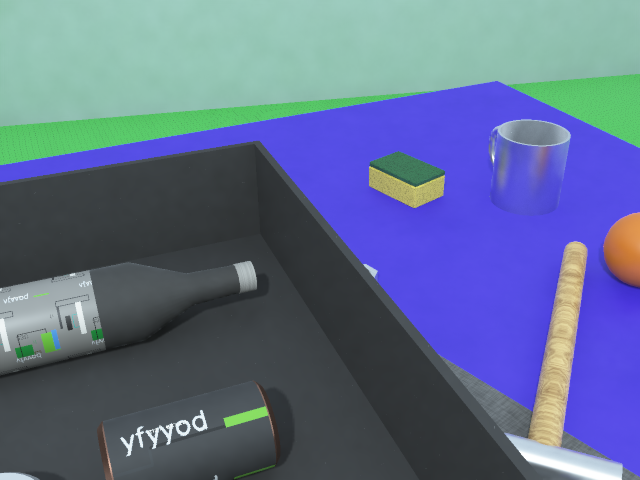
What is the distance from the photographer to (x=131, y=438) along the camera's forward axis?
0.487 metres

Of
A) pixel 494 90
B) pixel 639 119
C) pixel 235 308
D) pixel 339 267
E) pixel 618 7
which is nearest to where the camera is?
pixel 339 267

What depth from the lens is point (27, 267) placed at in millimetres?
765

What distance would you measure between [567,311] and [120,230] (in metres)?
0.477

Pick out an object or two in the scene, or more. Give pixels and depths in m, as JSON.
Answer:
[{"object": "sponge", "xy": [406, 179], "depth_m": 0.902}, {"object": "can", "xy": [194, 438], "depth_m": 0.493}]

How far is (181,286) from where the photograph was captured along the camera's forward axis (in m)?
0.667

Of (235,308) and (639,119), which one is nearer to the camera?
(235,308)

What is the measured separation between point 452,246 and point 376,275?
0.413 feet

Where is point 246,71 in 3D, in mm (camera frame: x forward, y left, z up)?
(3454, 359, 824)

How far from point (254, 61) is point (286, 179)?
9.364 ft

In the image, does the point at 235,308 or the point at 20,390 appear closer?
the point at 20,390

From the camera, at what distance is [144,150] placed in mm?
1087

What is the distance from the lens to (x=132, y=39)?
327.4 centimetres

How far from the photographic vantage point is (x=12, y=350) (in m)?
0.606

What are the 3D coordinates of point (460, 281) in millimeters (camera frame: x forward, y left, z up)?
(767, -153, -45)

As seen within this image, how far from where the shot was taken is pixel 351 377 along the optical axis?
0.632 metres

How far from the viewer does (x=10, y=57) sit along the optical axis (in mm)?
3208

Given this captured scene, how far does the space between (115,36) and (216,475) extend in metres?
3.088
